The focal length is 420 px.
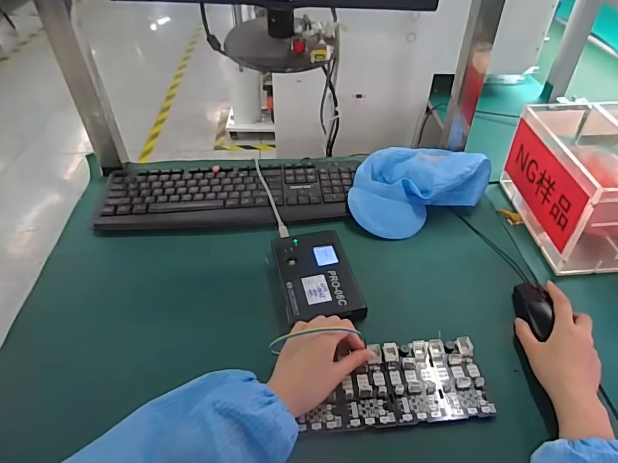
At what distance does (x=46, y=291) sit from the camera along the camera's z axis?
1.961ft

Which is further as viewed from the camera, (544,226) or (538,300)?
(544,226)

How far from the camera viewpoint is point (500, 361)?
1.633 feet

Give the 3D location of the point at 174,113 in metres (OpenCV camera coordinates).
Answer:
(-0.758, -0.672, 2.459)

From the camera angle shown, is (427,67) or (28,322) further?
(427,67)

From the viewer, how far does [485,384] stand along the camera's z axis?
479 millimetres

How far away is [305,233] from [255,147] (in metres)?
1.73

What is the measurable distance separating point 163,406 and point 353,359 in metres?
0.20

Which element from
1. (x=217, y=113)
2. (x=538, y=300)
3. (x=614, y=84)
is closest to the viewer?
(x=538, y=300)

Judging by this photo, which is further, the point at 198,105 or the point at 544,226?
the point at 198,105

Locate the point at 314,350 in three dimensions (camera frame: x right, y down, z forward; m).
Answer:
(0.007, 0.128, 0.452)

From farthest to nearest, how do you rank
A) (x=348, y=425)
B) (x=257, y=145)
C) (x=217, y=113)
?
(x=217, y=113) → (x=257, y=145) → (x=348, y=425)

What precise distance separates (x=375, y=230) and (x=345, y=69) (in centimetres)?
53.7

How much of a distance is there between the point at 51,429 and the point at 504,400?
54.3 centimetres

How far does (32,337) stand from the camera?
1.845 feet

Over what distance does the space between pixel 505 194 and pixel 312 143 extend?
50.9 centimetres

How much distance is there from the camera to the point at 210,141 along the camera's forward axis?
2.35m

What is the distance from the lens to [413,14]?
3.133ft

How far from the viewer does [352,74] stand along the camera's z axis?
102.8 cm

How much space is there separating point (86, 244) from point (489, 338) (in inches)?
23.23

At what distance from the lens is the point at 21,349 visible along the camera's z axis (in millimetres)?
546

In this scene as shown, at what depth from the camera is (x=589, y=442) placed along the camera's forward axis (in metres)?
0.37

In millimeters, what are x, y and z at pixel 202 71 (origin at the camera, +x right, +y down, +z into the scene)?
(-642, -978, 2616)
